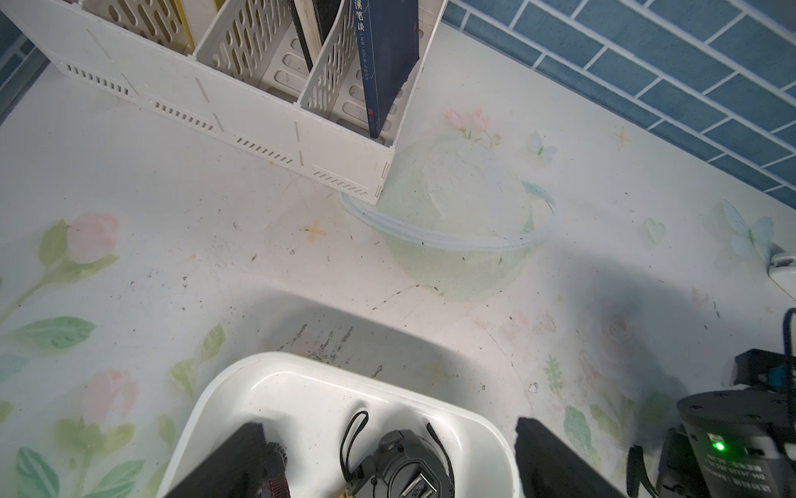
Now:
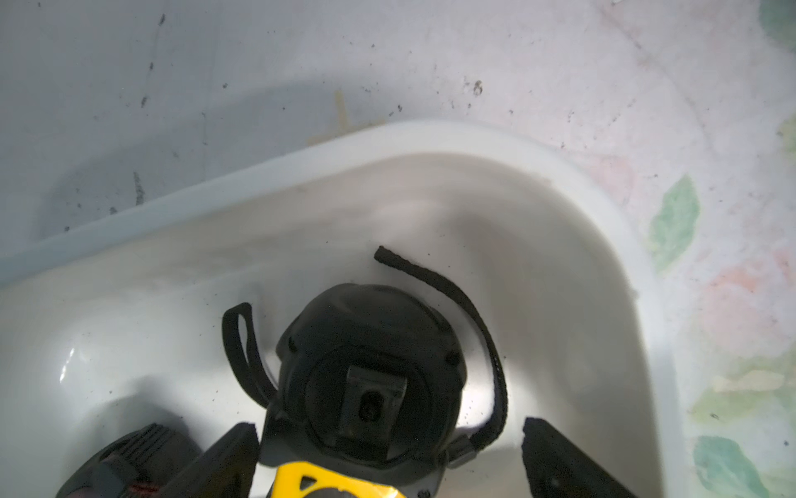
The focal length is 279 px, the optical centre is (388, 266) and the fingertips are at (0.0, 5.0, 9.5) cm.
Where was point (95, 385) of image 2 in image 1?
[254, 401]
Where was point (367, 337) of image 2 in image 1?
[428, 463]
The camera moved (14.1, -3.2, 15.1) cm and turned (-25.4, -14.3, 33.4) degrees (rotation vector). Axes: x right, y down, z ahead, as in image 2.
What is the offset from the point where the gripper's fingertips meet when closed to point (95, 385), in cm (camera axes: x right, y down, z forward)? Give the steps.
Match in image 1: (254, 401)
Lens distortion: small
Corrected for the turn = (254, 401) rotated by (25.4, 14.3, -33.4) degrees = (387, 293)
Shift in x = 387 - 95 = 292 px
Pixels from centre = 387 - 388 = -1 px
Depth = (focal length * move right - pixels from centre * move ahead) / shift = (279 * 14.1 - (-1) * 15.1) / 292 = (3933.9 - (-15.1)) / 292 = 3949 / 292 = 13.5 cm
Right of the camera ~ -14.3 cm
Down from the camera ~ 5.4 cm
From the fingertips = (right, down, depth) - fingertips = (-14.3, 5.4, 13.5) - (0.0, 5.0, 9.5) = (-14.3, 0.4, 4.0) cm
Between the fingers? no
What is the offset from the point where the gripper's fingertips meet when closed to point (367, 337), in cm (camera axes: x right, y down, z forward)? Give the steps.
Match in image 1: (428, 463)
Lens distortion: small
Corrected for the turn = (428, 463) rotated by (25.4, 14.3, -33.4) degrees = (553, 263)
Shift in x = 553 - 367 = 186 px
Pixels from centre = 553 - 388 = 165 px
Depth = (focal length * move right - pixels from centre * move ahead) / shift = (279 * 14.1 - 165 * 15.1) / 186 = (3933.9 - 2491.5) / 186 = 1442.4 / 186 = 7.8 cm
Right of the camera ~ -0.6 cm
Down from the camera ~ 1.8 cm
From the fingertips = (right, down, depth) - fingertips = (-0.6, 1.8, 7.8) - (0.0, 5.0, 9.5) = (-0.6, -3.2, -1.7) cm
Between the fingers? no
